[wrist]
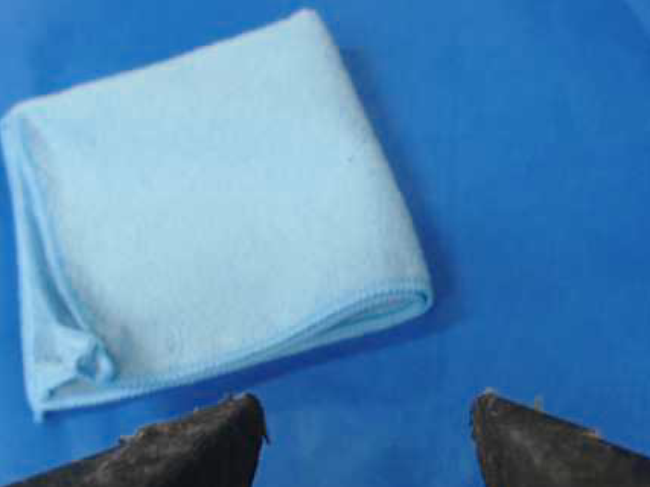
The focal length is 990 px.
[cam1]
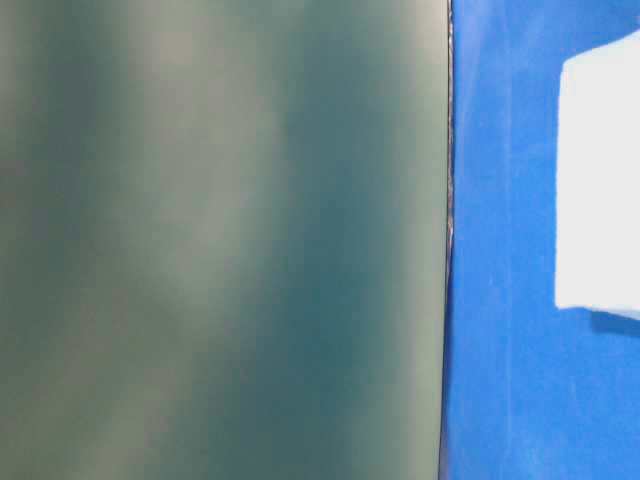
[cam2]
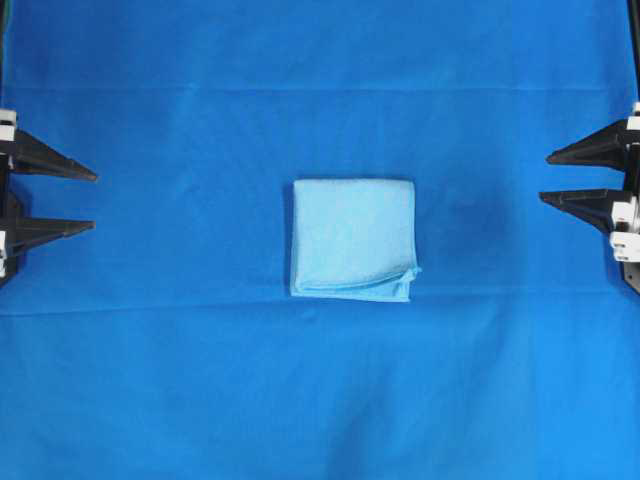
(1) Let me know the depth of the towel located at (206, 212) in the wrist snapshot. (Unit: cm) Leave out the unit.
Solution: 36.8
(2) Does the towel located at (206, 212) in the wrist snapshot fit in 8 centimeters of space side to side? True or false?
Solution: false
